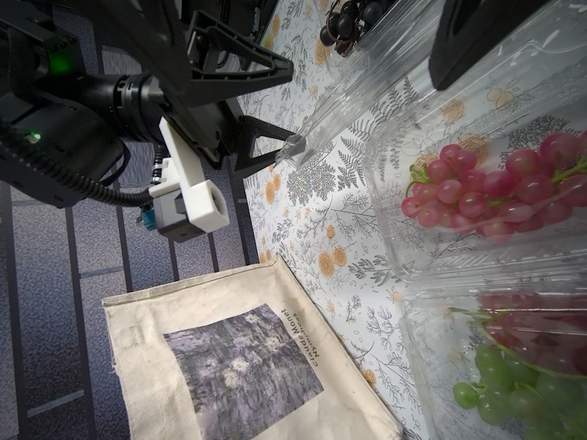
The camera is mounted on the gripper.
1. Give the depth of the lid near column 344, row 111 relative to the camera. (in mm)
323 mm
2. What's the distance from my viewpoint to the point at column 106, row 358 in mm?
526 mm
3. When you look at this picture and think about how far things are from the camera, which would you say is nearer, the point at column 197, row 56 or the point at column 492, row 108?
The point at column 197, row 56
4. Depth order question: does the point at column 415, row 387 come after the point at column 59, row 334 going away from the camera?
Nope
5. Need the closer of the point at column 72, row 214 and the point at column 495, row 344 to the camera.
The point at column 495, row 344
